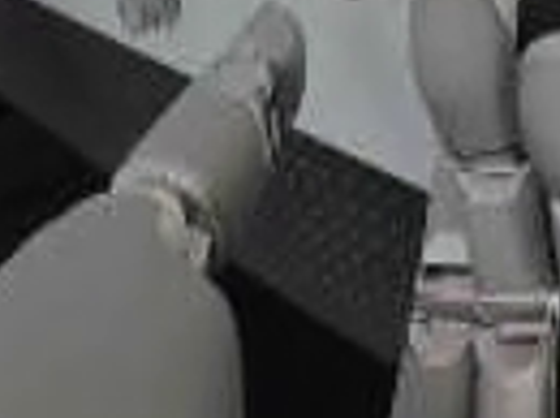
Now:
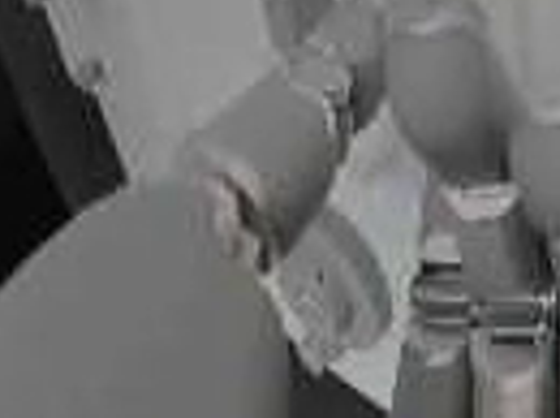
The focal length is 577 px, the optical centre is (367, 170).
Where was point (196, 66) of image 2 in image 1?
out of view
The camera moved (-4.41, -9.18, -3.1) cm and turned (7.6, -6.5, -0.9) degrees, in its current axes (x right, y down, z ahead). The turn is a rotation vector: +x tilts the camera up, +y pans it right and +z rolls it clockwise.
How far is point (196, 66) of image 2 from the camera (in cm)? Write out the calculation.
Match in image 1: out of view, so can't triangulate
Depth by eye ≈ 23.4 cm
